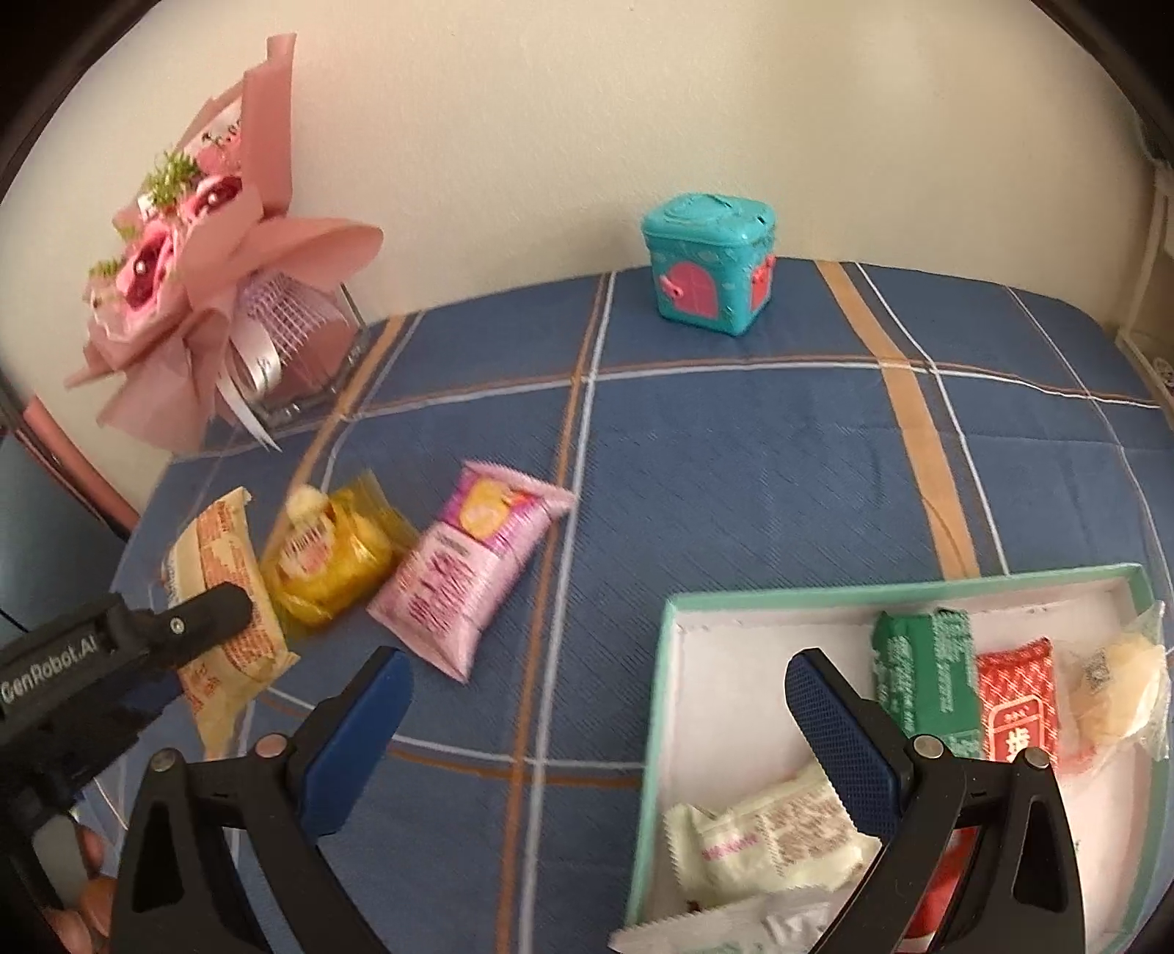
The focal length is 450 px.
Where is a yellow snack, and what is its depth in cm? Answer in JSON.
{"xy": [331, 566], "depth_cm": 21.0}
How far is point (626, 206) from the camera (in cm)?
32.3
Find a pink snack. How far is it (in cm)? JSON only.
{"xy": [470, 573], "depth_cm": 19.2}
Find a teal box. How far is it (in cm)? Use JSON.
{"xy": [657, 705], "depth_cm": 14.7}
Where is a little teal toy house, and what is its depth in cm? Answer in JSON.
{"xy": [709, 263], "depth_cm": 24.8}
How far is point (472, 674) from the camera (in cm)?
19.7
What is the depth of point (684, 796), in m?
0.149
